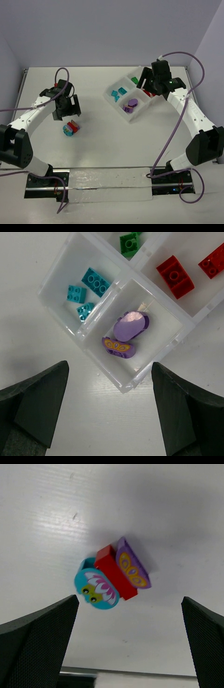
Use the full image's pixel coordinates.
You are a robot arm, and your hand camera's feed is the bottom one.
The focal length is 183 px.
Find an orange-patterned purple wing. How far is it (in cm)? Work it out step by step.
Pixel: (133, 564)
Opposite edges: (117, 545), (145, 589)
Size in the image = √((145 − 117)² + (589 − 545)²) = 52 px
Actual size ≈ 6.2 cm
Depth = focal length × actual size ÷ size in the image = 183 × 6.2 ÷ 52 = 21.8 cm
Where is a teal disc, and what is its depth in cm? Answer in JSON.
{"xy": [96, 590], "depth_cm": 21.9}
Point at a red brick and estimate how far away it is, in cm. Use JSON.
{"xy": [113, 569], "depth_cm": 20.7}
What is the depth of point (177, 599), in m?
0.275
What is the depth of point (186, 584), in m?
0.262
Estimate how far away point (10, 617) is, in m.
0.268
